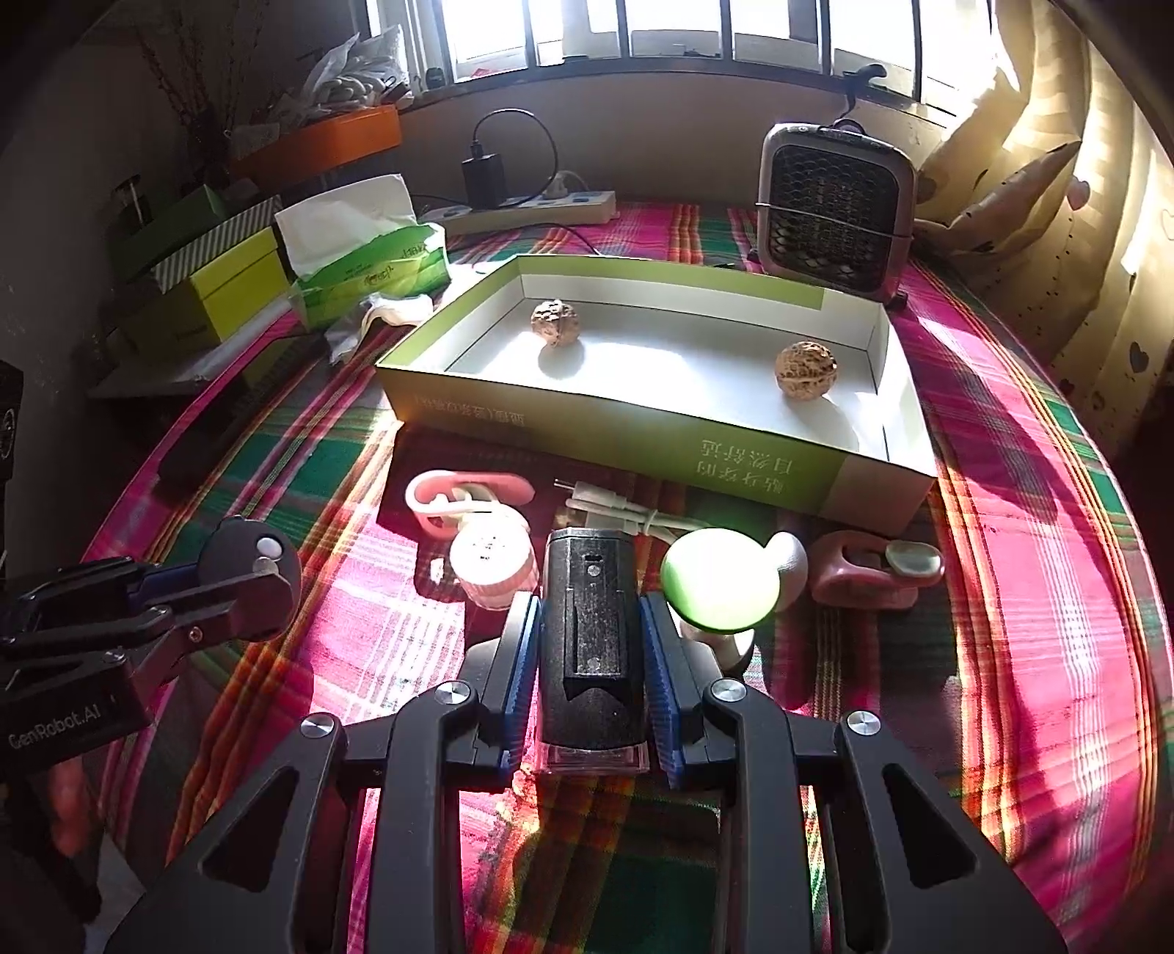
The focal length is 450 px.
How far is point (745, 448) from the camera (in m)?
0.147
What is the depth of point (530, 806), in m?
0.104
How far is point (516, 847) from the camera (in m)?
0.096
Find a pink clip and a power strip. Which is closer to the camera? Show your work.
Pink clip: pixel (438, 514), depth: about 15.8 cm
Power strip: pixel (577, 207), depth: about 41.9 cm
Compare the depths: 15.8 < 41.9
Answer: pink clip
